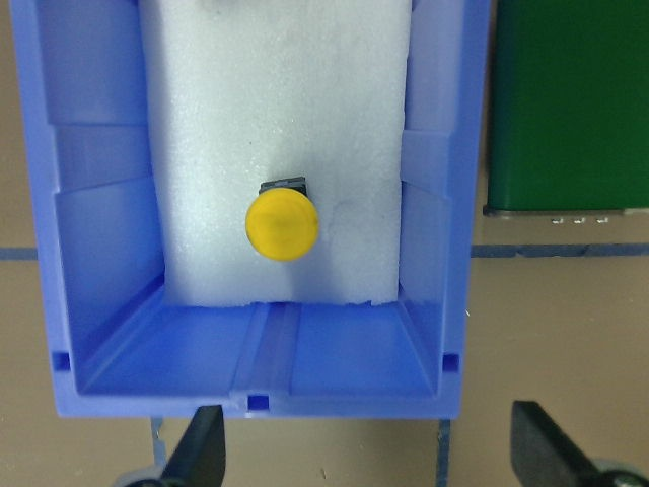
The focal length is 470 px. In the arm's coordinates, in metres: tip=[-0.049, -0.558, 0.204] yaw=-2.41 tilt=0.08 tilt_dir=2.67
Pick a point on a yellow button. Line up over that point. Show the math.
Yellow button: at (282, 217)
Spot straight below the gripper: (339, 278)
Gap right in the picture ~ -0.033 m
Gap up in the picture ~ 0.056 m
Picture right, in the arm's axes = (cos(yaw), sin(yaw)) = (cos(-2.41), sin(-2.41)) = (-0.744, -0.668)
Picture up, in the arm's axes = (-sin(yaw), cos(yaw)) = (0.668, -0.744)
Move = gap right * picture right + gap up * picture up = -0.033 * (-0.744, -0.668) + 0.056 * (0.668, -0.744) = (0.062, -0.020) m
Goal = tip + move = (-0.049, -0.558) + (0.062, -0.020) = (0.013, -0.578) m
Distance to move = sqrt(0.062**2 + (-0.020)**2) = 0.065 m
Already lined up (within 0.02 m)? 0.065 >= 0.02, so no
